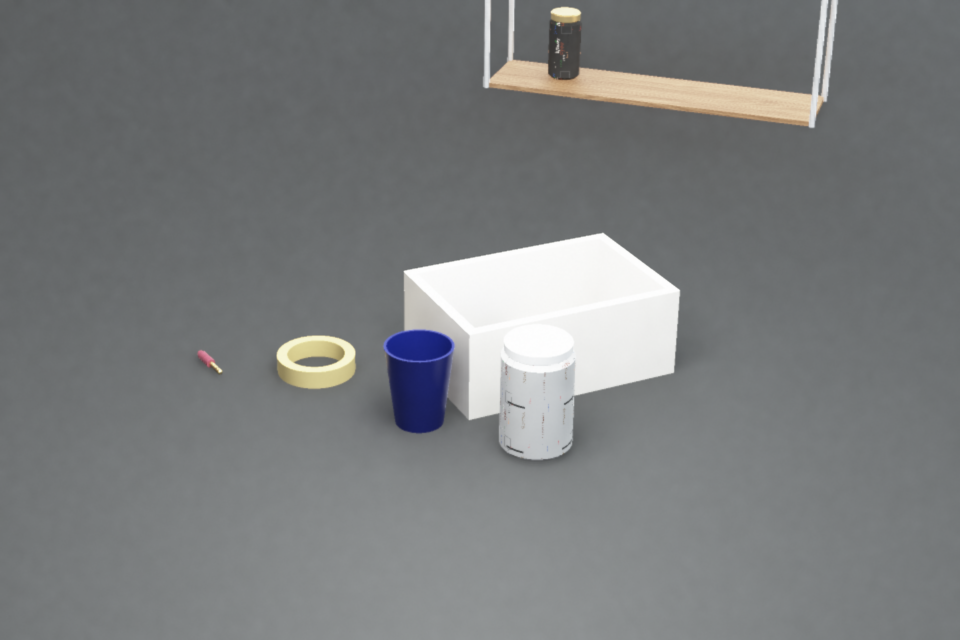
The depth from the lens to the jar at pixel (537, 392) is 6.6 ft.
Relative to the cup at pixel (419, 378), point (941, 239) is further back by 2.0 ft.
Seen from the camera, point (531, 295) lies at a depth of 7.7 ft.
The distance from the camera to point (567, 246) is 7.6 ft.
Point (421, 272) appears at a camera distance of 7.3 ft.
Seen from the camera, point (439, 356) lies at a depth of 7.0 ft.
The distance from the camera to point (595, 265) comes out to 7.7 ft.
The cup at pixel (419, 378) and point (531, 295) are 1.1 ft apart.
